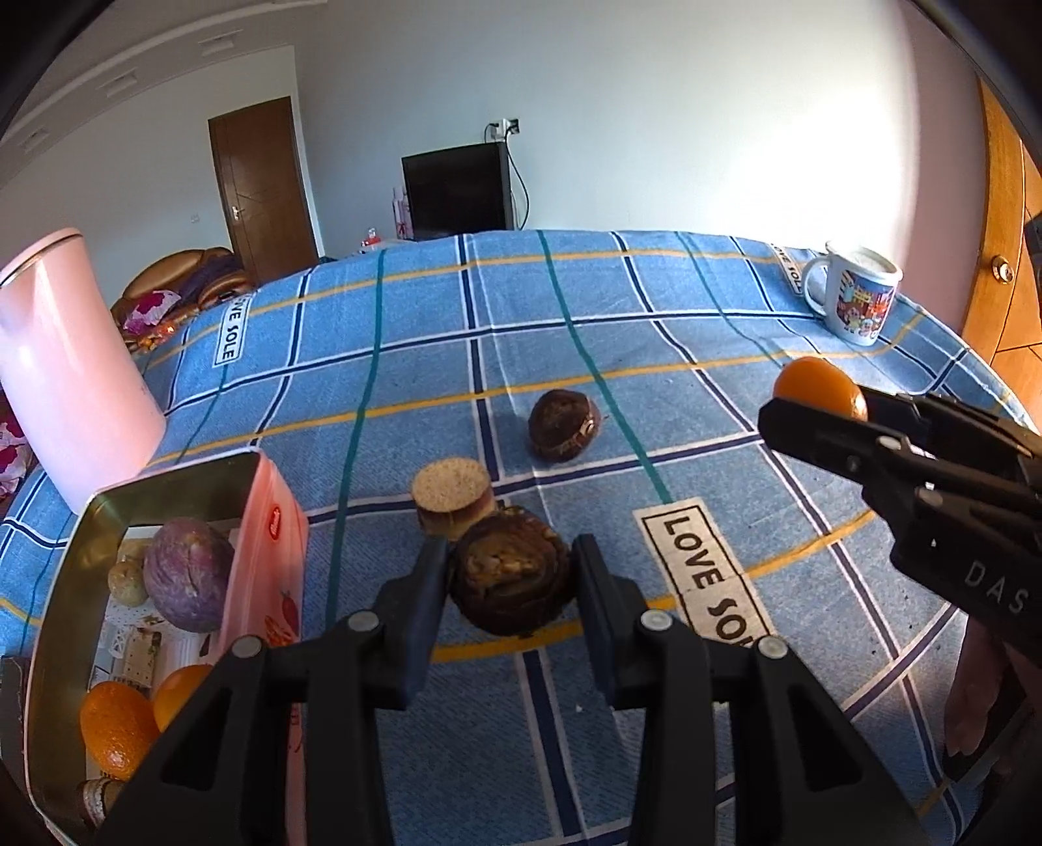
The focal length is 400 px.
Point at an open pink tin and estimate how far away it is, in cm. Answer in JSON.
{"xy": [270, 559], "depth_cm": 13.1}
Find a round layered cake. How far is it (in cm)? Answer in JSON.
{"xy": [452, 494], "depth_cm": 15.4}
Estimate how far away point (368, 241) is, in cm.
203.9
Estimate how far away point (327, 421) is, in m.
0.241
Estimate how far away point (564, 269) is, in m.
0.337
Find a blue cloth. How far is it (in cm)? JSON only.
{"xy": [586, 325], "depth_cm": 31.1}
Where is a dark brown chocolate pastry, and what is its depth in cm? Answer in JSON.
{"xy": [512, 570], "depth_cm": 10.2}
